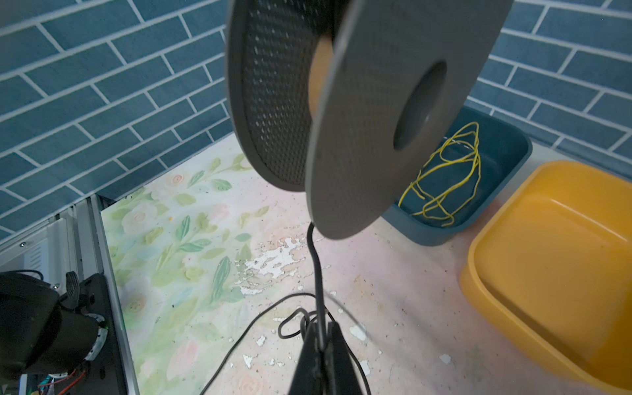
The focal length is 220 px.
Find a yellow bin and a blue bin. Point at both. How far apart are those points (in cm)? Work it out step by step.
Yellow bin: at (547, 273), depth ≈ 28.9 cm
Blue bin: at (505, 147), depth ≈ 36.6 cm
Gap across the image ≈ 17.3 cm
Depth gap = 36.6 − 28.9 = 7.7 cm
Straight-line distance = √(gap across the image² + depth gap²) = √(17.3² + 7.7²) = 18.9 cm
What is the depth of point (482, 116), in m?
0.37
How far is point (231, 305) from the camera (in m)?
0.32
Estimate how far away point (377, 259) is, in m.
0.33
